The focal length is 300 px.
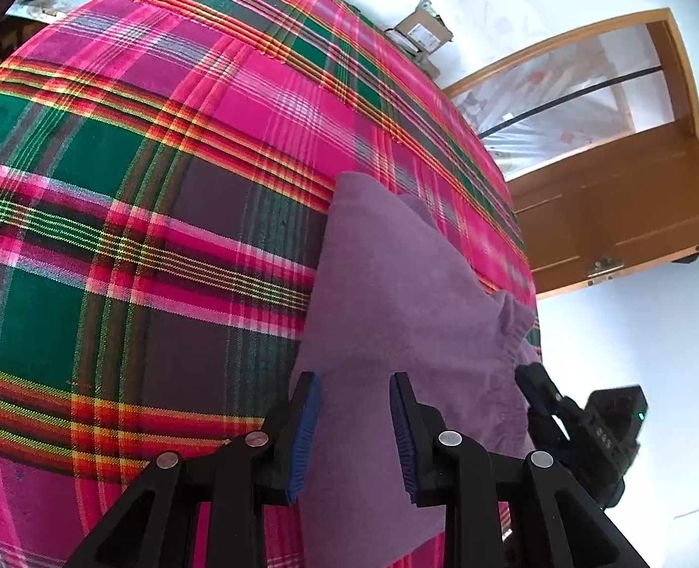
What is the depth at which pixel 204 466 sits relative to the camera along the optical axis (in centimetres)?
6.5

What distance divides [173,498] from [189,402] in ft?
0.173

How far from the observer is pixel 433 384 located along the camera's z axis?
15.4 centimetres

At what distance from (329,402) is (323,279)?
2.20 inches

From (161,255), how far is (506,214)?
0.594 m

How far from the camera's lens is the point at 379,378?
130 millimetres

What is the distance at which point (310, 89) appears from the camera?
203mm

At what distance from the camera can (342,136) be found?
21.3 cm

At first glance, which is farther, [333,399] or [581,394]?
[581,394]

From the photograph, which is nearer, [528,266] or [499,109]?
[528,266]

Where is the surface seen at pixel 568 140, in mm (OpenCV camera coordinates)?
(1351, -926, 1380)

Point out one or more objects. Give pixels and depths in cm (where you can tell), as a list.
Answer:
- plaid bedspread (138, 185): 10.2 cm
- purple garment (398, 308)

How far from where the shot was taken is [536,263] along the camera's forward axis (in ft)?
3.985

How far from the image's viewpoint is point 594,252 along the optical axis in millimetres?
983

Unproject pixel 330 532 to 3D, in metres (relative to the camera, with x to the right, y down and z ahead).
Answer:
(-0.009, 0.110, 0.101)

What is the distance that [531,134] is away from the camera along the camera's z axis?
1458mm

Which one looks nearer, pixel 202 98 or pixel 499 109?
pixel 202 98

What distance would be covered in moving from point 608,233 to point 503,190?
872 mm
